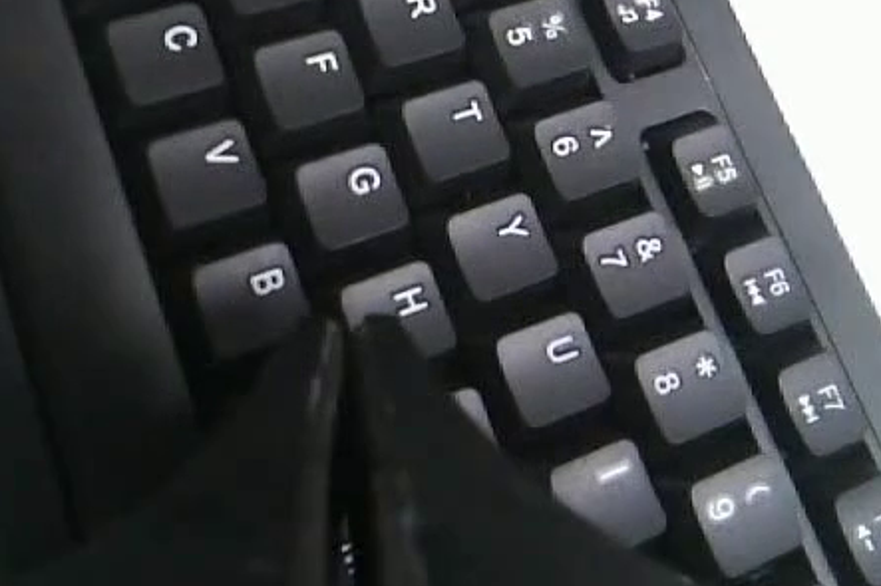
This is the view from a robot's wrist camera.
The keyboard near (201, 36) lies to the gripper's left.
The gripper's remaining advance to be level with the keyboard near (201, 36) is 0.040m.
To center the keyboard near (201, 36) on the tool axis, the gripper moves 0.020m left and 0.041m up.
